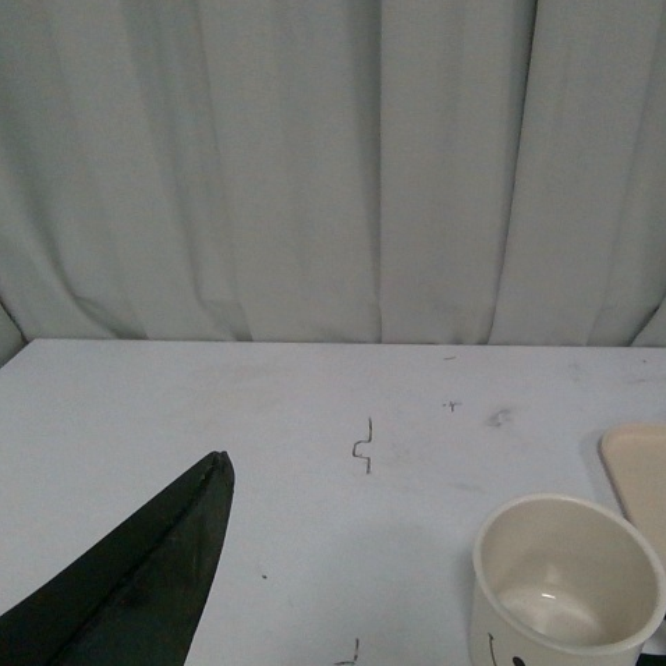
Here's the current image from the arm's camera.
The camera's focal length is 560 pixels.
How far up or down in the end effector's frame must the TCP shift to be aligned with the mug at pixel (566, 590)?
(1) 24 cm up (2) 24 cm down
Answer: 2
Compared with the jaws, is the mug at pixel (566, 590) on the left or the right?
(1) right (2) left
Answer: 1
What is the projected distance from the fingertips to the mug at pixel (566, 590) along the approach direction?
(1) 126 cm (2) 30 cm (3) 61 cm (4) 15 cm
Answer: 4
